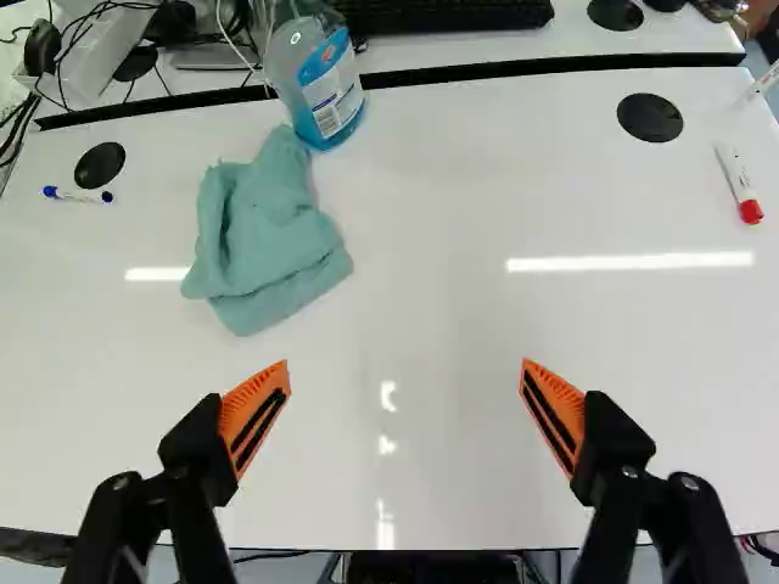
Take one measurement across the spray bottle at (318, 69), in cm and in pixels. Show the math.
Physical size ≈ 10.9 cm
Edge pixels: (268, 81), (354, 61)
Apparent size = sqrt((354 - 268)^2 + (81 - 61)^2) = 88 px
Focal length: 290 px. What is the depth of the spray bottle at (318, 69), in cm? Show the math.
Distance from the camera = focal length * physical size / apparent size = 290 * 10.9 / 88 = 35.9 cm
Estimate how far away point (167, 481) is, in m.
0.099
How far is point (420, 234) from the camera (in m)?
0.375
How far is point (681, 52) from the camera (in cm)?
42.8
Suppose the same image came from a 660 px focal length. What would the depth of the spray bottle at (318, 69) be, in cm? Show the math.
Distance from the camera = focal length * physical size / apparent size = 660 * 10.9 / 88 = 81.8 cm
